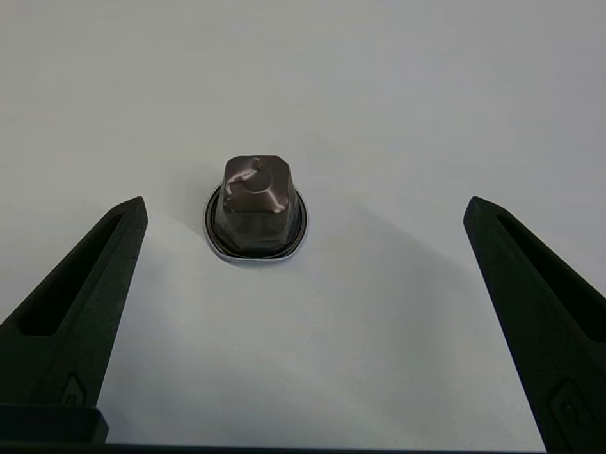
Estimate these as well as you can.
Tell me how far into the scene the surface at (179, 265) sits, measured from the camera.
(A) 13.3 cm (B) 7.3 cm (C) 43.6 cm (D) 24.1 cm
(A)
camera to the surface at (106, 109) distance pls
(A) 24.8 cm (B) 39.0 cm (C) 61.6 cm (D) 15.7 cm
(D)
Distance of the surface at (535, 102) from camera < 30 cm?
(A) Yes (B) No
(A)
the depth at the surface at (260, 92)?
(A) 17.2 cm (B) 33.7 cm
(A)
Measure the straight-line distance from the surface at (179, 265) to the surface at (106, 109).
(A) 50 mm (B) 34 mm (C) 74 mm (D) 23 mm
(C)
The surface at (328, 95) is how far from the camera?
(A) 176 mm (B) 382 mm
(A)
